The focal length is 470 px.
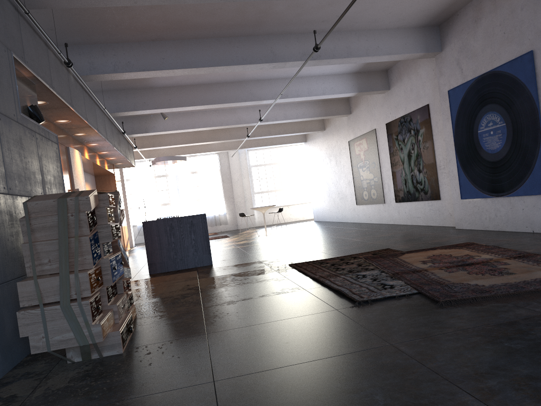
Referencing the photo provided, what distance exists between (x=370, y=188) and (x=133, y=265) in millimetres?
7112

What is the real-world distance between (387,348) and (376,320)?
652 millimetres

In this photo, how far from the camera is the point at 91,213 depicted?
3.70 m

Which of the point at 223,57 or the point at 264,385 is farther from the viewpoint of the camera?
the point at 223,57

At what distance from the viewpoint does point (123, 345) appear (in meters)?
3.57

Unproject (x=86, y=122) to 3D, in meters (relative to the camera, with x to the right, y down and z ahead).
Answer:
(-3.36, -1.50, 7.72)

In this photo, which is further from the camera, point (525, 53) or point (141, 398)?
point (525, 53)

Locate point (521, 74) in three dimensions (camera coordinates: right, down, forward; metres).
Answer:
(3.50, -2.10, 7.08)

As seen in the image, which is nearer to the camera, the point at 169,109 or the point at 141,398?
the point at 141,398

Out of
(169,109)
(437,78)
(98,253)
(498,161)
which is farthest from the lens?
(169,109)

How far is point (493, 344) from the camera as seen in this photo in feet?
8.77

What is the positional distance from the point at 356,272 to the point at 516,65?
168 inches

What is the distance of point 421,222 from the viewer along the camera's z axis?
36.9 ft

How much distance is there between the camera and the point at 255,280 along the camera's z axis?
6.16m

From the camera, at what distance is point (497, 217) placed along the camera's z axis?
8101 millimetres

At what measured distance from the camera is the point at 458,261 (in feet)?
17.8

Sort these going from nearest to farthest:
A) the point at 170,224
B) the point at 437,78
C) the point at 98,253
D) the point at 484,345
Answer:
the point at 484,345
the point at 98,253
the point at 170,224
the point at 437,78

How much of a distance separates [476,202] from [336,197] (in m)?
8.85

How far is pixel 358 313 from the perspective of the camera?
149 inches

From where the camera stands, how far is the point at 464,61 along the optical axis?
8419 millimetres

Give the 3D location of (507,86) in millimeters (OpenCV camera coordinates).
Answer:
(3438, -2000, 7415)

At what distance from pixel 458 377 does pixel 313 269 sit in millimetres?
4077

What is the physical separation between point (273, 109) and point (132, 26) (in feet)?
24.0
